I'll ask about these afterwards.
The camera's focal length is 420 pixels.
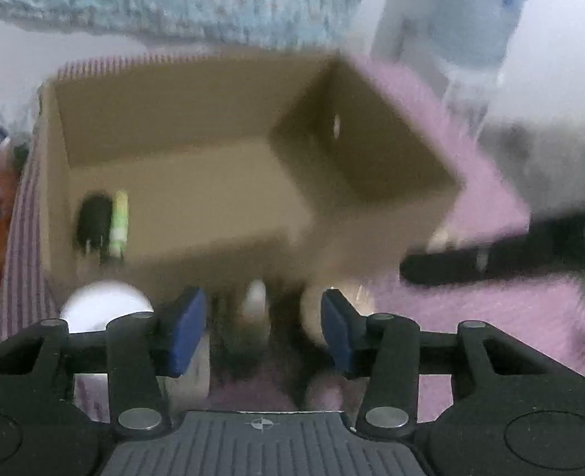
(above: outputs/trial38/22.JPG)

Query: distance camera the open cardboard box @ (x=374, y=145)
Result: 38.7 centimetres
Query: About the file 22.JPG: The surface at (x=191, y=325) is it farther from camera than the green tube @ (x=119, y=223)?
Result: nope
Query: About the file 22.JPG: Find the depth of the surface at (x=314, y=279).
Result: 29.5 centimetres
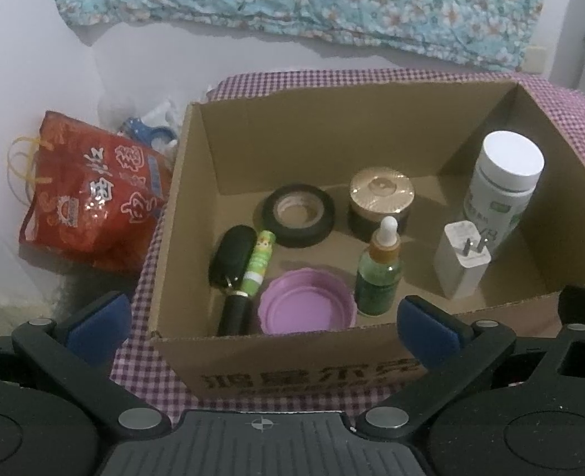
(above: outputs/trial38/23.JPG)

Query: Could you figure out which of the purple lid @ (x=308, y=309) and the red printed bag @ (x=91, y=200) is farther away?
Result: the red printed bag
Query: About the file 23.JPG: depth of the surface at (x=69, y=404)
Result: 6.1 centimetres
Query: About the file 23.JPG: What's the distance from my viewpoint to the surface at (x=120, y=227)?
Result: 71.3 centimetres
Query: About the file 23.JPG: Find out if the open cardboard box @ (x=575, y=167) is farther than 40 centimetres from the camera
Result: nope
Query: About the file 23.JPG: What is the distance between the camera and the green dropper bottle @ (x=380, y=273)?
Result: 26.5 centimetres
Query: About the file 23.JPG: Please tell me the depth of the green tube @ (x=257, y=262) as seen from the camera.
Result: 32.3 centimetres
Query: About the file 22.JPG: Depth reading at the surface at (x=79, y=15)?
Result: 76.8 centimetres
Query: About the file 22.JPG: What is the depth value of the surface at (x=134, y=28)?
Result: 84.7 centimetres
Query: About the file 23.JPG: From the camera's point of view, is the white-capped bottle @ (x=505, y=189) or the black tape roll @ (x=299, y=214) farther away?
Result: the black tape roll
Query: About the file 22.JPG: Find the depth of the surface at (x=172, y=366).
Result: 9.1 centimetres
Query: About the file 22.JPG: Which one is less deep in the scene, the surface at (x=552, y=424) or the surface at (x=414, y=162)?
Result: the surface at (x=552, y=424)
